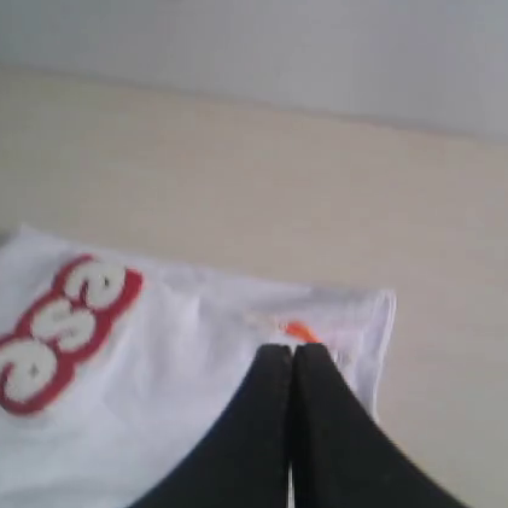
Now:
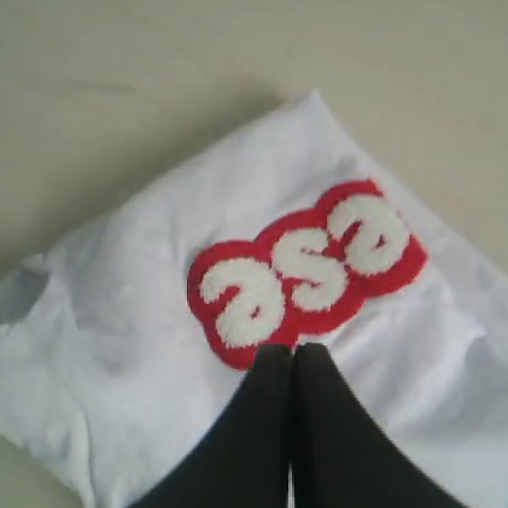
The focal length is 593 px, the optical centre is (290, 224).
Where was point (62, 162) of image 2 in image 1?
out of view
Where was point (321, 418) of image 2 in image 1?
on the gripper
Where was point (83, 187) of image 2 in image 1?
out of view
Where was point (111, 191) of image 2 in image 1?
out of view
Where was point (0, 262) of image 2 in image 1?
out of view
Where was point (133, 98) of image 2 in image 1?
out of view
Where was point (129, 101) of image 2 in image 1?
out of view
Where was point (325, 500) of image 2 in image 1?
on the gripper
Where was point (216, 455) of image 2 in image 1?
on the gripper
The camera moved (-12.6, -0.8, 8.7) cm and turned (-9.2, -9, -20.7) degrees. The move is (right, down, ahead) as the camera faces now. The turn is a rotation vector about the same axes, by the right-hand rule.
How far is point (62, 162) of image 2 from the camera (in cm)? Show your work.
Same point in image 1: out of view, so can't triangulate
Depth by eye ≈ 40.5 cm
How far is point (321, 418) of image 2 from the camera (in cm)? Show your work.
Same point in image 1: it moves with the camera, so can't triangulate
Depth by eye ≈ 8.8 cm
